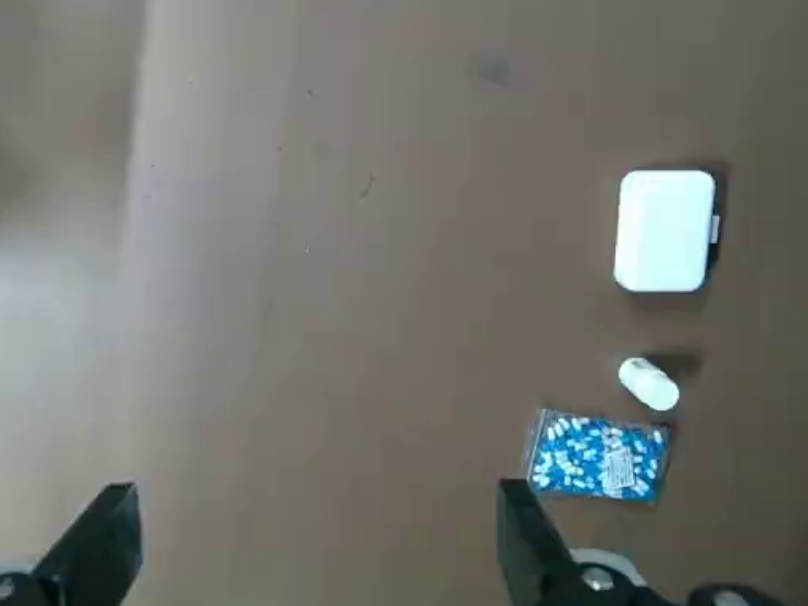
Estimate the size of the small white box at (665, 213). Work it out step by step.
Actual span ≈ 10.7 cm
Edge pixels: (665, 170), (665, 291)
Span in the image = 291 - 170 = 121 px
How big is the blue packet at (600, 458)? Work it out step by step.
Actual span ≈ 13.9 cm
Edge pixels: (532, 449), (666, 468)
Span in the image = √((666 - 532)² + (468 - 449)²) = 135 px
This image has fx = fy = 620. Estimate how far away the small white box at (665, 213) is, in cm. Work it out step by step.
Depth = focal length × actual span / span in the image = 620 × 10.7 / 121 = 54.8 cm
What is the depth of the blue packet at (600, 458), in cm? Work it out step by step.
Depth = focal length × actual span / span in the image = 620 × 13.9 / 135 = 63.8 cm
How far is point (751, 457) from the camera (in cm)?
62.4
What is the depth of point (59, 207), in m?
0.556
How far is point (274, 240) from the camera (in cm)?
56.7
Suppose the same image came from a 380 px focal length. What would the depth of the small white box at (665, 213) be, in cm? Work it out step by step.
Depth = focal length × actual span / span in the image = 380 × 10.7 / 121 = 33.6 cm
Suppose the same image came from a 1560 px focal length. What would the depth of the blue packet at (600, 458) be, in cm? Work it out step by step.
Depth = focal length × actual span / span in the image = 1560 × 13.9 / 135 = 160.6 cm
